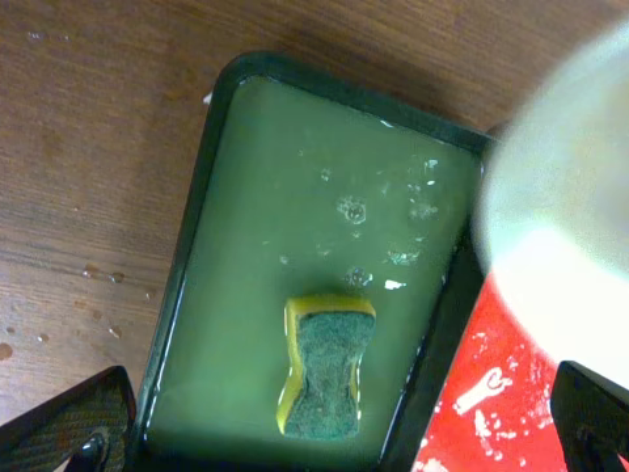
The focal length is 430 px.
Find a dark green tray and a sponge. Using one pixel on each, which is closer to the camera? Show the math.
Dark green tray: at (267, 64), depth ~ 23.4 cm
Sponge: at (328, 320), depth ~ 26.7 cm
Comparison: 23.4 < 26.7
Answer: dark green tray
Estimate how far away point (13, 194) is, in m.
0.24
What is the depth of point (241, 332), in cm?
28.0
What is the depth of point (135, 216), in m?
0.26
